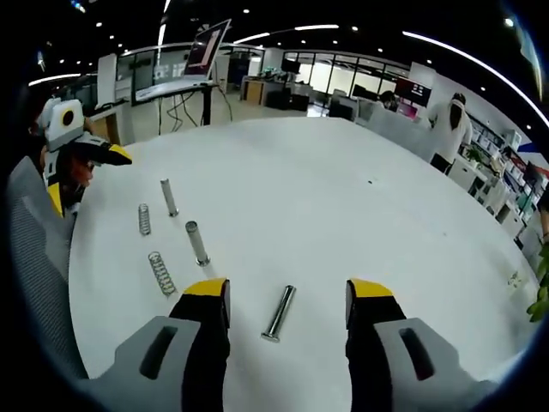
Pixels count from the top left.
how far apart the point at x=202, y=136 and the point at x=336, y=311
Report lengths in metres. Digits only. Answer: 0.526
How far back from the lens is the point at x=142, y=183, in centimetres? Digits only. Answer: 26.9
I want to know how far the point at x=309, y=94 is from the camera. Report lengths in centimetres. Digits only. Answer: 438.2
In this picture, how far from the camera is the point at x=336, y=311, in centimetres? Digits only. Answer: 15.7
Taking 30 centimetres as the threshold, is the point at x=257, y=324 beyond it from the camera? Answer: No
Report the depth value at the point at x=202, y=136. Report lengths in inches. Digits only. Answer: 18.6
